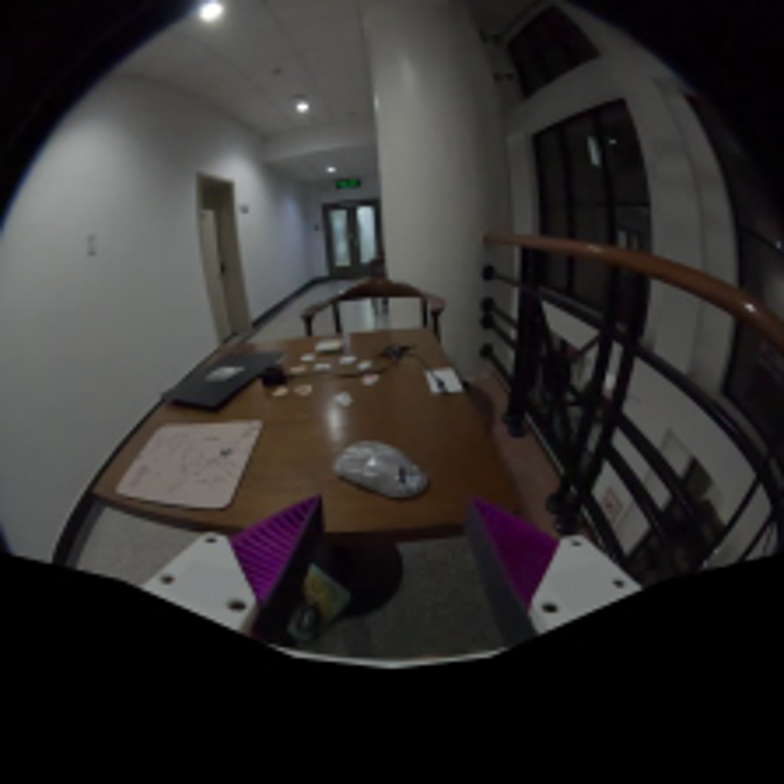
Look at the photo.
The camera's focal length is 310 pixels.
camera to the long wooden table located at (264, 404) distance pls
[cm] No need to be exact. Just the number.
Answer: 59
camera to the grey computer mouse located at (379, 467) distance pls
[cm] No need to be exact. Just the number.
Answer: 37
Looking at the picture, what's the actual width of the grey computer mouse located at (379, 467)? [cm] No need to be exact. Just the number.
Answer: 6
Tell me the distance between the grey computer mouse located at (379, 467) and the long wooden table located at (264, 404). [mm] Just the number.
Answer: 333
